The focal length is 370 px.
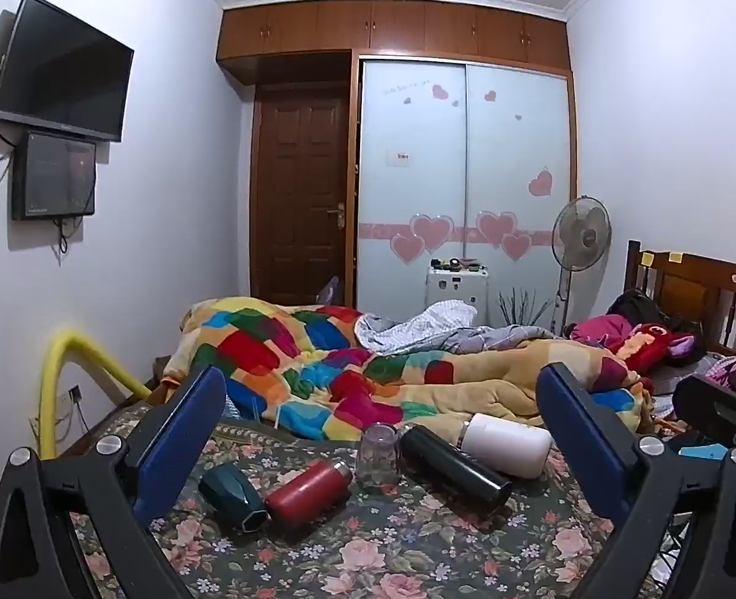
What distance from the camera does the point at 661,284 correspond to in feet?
4.270

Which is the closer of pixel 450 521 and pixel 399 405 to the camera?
pixel 450 521

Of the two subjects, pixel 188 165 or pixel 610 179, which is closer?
pixel 610 179

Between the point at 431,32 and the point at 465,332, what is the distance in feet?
6.886

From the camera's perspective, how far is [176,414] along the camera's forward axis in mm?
90

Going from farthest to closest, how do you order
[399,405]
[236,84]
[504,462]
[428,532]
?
[236,84]
[399,405]
[504,462]
[428,532]

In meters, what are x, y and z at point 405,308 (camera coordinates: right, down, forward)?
(0.248, 0.061, 2.490)

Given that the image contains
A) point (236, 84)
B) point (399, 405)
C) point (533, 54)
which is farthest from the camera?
point (236, 84)

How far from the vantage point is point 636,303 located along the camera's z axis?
1.306m

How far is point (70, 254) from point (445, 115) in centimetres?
226.8

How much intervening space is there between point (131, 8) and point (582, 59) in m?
2.752

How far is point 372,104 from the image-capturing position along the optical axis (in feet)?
7.258

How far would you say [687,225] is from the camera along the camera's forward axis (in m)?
1.148

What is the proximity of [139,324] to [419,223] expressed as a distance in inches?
70.34

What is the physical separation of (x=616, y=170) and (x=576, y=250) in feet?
1.811

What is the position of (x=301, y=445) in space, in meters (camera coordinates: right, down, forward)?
(-0.146, 0.319, 0.762)

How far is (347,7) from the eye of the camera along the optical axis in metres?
2.004

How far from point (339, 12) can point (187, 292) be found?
7.115 ft

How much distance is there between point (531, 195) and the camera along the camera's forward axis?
2269 mm

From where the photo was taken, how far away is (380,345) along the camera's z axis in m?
1.266

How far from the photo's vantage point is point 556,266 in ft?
7.698

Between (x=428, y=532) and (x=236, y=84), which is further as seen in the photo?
(x=236, y=84)

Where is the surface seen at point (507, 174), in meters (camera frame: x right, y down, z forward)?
(0.924, -0.815, 2.252)
